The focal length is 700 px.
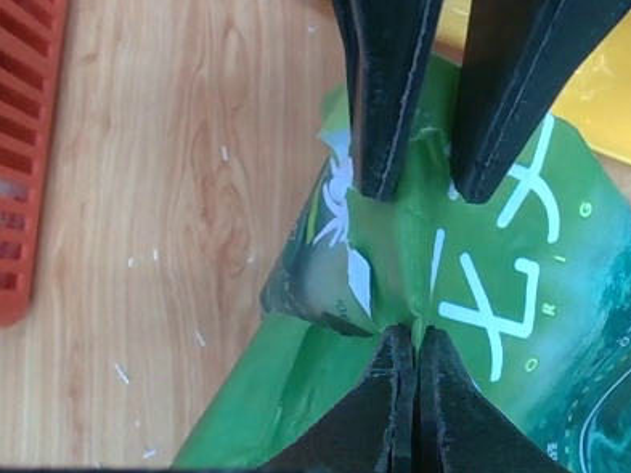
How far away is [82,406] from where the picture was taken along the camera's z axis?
0.362m

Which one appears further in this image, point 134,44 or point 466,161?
point 134,44

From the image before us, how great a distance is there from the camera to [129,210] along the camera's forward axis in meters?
0.374

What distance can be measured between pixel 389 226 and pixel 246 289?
210 millimetres

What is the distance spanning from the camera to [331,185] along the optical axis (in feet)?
0.539

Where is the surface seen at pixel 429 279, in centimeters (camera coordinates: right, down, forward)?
(2.5, 0.9, 14.7)

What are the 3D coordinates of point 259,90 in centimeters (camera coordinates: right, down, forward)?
(-2.7, -7.4, 36.6)

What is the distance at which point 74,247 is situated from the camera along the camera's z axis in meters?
0.379

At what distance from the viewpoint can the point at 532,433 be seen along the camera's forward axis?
0.593 ft

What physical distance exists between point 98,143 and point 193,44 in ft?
0.236

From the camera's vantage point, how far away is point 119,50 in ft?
1.289

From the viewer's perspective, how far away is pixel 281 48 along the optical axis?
0.366 meters

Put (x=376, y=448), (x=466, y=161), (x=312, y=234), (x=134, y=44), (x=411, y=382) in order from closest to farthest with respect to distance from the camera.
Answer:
(x=376, y=448), (x=411, y=382), (x=466, y=161), (x=312, y=234), (x=134, y=44)

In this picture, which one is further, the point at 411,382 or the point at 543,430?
the point at 543,430

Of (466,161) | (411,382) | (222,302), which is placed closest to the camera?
(411,382)

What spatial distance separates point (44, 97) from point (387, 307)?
28.3 cm

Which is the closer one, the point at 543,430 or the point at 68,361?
the point at 543,430

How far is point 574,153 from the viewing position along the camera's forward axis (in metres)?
0.158

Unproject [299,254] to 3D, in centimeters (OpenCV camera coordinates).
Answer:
(-0.4, 0.5, 18.4)

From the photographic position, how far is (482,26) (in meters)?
0.126

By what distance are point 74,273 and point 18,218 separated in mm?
37

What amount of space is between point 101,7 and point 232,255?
0.524 ft

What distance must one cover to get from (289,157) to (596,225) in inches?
8.18
